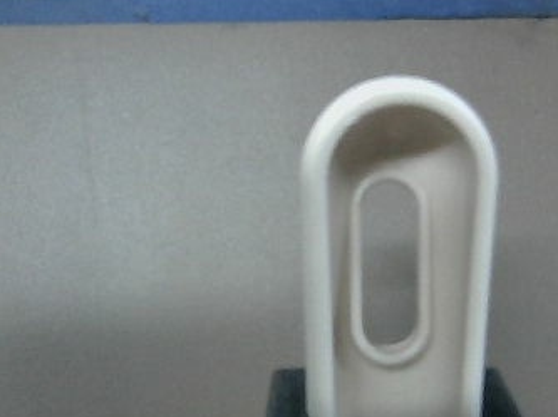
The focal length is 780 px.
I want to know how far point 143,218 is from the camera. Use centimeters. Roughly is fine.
23
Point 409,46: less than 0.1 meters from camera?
No.
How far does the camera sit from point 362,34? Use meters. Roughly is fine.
0.23
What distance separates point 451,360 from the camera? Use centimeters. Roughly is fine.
15
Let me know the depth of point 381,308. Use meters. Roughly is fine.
0.22
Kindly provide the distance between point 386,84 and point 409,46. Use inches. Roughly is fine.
4
